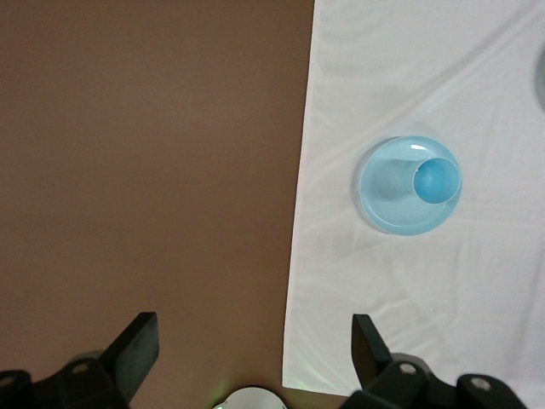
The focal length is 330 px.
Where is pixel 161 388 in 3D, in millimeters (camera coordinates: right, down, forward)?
(-253, 401, 727)

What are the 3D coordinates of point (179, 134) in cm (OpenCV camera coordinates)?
(-17.9, -13.8, 61.6)

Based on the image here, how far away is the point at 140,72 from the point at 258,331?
555mm

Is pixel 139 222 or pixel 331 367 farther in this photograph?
pixel 331 367

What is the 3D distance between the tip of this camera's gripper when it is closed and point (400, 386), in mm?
83

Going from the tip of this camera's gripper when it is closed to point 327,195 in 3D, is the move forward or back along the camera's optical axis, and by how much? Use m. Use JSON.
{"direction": "forward", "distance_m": 0.460}

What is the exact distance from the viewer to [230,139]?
24.15 inches

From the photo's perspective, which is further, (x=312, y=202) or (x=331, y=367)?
(x=331, y=367)

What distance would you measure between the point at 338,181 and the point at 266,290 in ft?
0.86

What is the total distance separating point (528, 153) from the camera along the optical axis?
593mm

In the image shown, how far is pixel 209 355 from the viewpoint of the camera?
0.70 m

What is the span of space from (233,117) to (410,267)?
446 mm

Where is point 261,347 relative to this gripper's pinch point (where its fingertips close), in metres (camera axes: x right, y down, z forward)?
(-0.018, 0.231, 0.530)

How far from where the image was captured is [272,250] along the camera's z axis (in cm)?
65.2

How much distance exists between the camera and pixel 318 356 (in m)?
0.69

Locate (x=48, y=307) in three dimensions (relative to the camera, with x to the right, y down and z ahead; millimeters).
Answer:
(-484, 212, 700)

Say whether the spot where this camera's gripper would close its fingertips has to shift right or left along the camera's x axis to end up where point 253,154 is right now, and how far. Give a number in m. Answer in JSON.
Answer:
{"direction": "left", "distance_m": 0.030}

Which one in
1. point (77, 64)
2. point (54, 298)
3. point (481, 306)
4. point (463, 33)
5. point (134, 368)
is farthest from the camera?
point (54, 298)

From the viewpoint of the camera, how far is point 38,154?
0.64 metres

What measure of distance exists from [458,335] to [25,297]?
0.91 meters

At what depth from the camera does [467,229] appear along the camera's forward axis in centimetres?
62.5

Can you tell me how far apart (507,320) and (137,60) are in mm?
871

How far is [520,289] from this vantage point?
2.106 ft

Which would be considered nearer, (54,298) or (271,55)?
(271,55)

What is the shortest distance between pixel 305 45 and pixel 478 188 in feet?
1.35

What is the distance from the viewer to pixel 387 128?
1.952 ft

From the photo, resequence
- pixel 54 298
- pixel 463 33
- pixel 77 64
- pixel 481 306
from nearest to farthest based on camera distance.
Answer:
pixel 463 33 < pixel 77 64 < pixel 481 306 < pixel 54 298
